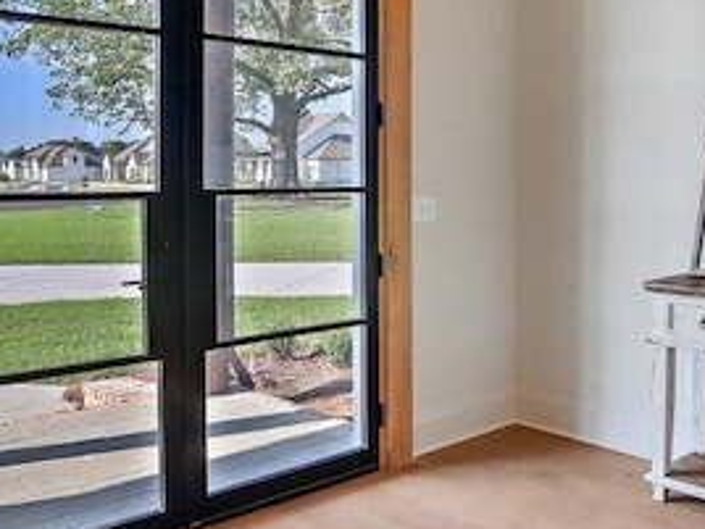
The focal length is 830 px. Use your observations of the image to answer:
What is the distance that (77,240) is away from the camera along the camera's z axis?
3061 mm

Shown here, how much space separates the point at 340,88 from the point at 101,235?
1.18 meters

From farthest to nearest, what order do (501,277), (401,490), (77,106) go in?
(501,277)
(401,490)
(77,106)

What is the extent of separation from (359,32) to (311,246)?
38.1 inches

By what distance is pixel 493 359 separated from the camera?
4334 millimetres

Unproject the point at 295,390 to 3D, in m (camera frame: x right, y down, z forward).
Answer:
(-0.21, 0.53, 3.72)

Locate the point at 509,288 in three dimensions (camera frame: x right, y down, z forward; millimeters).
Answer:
(837, 125, 4352)

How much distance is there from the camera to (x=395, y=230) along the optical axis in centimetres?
385

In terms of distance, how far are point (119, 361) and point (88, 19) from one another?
3.94ft

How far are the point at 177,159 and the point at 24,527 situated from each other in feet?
4.35

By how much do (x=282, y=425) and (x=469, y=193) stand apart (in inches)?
55.1

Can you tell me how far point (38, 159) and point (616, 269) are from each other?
252 centimetres

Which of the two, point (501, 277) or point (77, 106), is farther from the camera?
point (501, 277)

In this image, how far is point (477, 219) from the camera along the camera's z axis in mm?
4173

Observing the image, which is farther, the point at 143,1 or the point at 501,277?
the point at 501,277

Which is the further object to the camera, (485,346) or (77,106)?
(485,346)

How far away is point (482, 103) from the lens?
13.5ft

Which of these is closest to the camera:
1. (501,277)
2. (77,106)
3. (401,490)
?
(77,106)

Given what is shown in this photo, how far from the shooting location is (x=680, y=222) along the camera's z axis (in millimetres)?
3593

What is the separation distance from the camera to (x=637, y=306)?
384 cm

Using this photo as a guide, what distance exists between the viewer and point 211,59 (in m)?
3.24

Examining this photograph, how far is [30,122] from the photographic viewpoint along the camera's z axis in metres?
2.92

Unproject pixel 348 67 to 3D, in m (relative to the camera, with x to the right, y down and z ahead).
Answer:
(-0.01, -0.88, 3.67)
